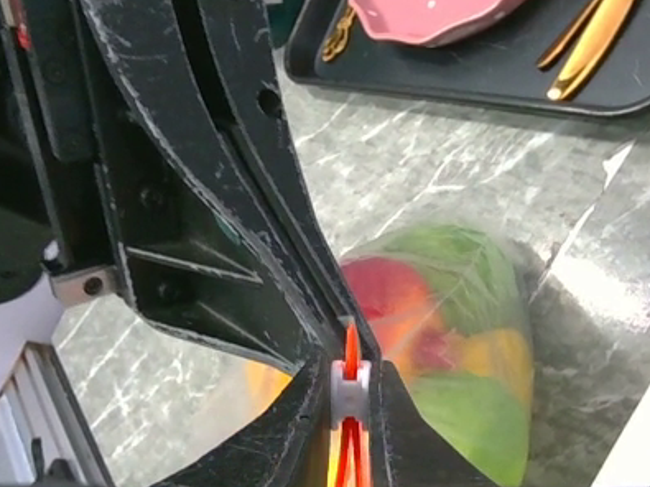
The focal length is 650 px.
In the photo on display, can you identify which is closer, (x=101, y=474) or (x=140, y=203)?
(x=140, y=203)

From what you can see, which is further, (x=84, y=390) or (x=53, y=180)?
(x=84, y=390)

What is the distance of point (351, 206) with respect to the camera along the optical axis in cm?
46.8

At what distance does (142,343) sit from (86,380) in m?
0.102

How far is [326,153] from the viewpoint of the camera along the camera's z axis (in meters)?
0.508

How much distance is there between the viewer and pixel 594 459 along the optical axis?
0.287m

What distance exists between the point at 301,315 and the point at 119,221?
0.210 feet

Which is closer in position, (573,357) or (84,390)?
(573,357)

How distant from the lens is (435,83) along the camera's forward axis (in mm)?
447

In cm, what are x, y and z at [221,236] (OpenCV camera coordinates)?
(-2.8, -0.2, 17.9)

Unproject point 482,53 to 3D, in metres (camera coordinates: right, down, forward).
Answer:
(0.104, -0.124, 0.426)

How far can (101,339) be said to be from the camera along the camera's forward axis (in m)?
0.673

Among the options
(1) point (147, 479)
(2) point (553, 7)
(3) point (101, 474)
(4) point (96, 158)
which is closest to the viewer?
(4) point (96, 158)

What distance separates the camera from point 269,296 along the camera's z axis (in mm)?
169

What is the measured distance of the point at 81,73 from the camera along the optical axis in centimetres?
17.5

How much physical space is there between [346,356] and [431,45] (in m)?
0.338

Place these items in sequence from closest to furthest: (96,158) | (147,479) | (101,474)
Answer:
1. (96,158)
2. (147,479)
3. (101,474)

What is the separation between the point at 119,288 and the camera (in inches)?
8.05

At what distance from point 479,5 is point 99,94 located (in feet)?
1.046

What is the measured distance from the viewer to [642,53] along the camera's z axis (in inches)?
13.46

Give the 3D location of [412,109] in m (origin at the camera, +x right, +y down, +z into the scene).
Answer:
(0.061, -0.093, 0.456)

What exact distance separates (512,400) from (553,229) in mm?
114

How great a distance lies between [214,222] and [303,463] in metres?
0.099
